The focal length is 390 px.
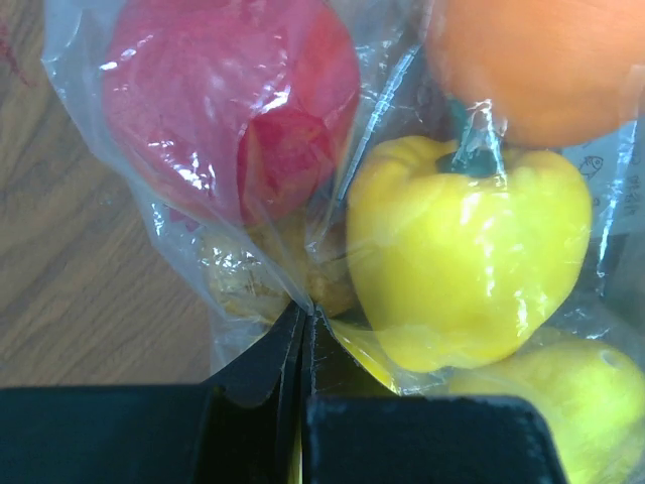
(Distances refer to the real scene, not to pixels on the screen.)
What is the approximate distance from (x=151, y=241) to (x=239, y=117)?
98 mm

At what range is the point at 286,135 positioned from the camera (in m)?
0.120

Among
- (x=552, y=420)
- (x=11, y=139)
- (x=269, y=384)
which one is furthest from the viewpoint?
(x=11, y=139)

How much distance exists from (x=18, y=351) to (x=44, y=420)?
230 millimetres

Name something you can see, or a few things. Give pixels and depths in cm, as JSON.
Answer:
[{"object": "yellow pepper", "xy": [463, 262], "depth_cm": 11.8}, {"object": "red fruit", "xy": [233, 111], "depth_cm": 11.4}]

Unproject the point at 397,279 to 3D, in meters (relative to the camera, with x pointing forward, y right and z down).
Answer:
(0.129, 0.022, 0.011)

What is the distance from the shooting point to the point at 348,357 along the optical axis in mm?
92

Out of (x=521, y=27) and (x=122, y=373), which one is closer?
(x=521, y=27)

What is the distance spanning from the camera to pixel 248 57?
112 mm

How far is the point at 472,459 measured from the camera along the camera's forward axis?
3.0cm

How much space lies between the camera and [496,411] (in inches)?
1.29

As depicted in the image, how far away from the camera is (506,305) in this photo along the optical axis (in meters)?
0.124

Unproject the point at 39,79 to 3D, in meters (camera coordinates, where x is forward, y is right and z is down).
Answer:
(0.164, -0.122, -0.070)

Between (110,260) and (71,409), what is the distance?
17.8 cm

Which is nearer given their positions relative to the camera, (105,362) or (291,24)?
(291,24)

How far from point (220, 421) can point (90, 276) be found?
0.188 metres

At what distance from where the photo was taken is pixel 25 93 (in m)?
0.166

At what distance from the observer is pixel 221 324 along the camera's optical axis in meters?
0.193
